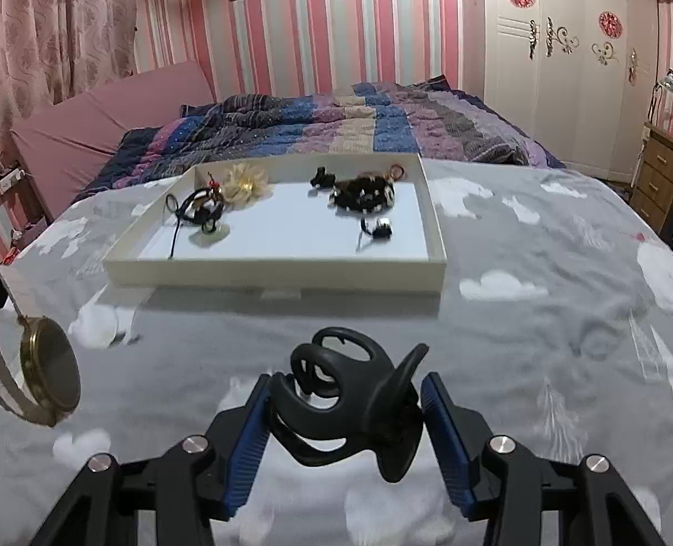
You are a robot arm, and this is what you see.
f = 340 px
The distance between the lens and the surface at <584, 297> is 10 in.
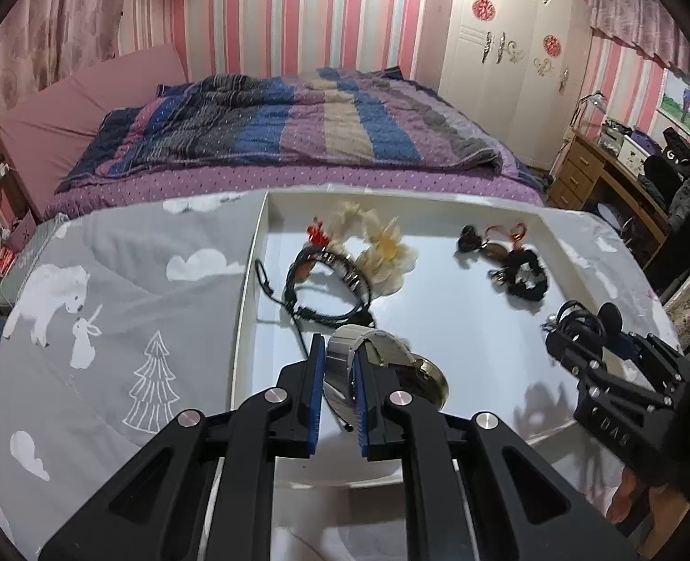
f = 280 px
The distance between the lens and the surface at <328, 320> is 8 in.
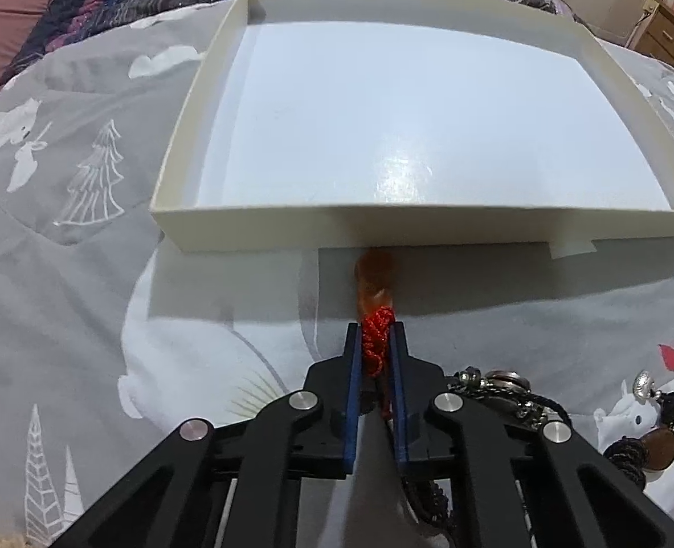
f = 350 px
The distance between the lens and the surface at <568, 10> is 30 in.
